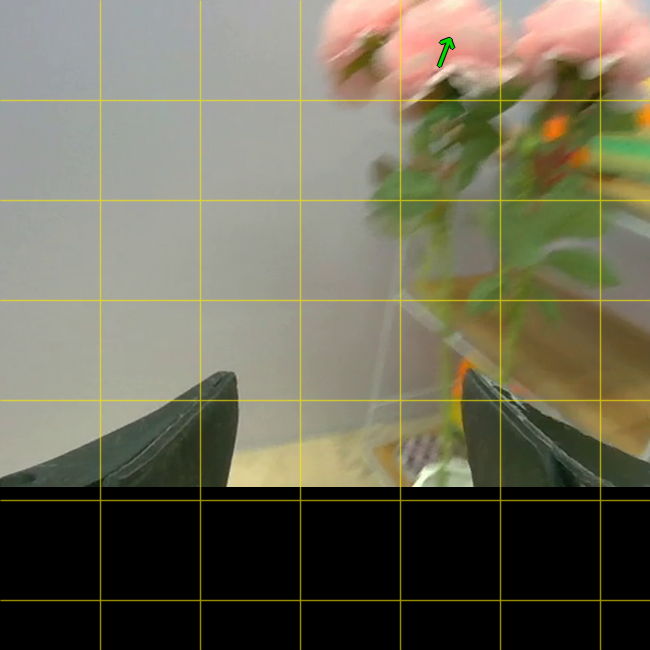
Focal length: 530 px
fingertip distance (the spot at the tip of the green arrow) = 21.3 centimeters.
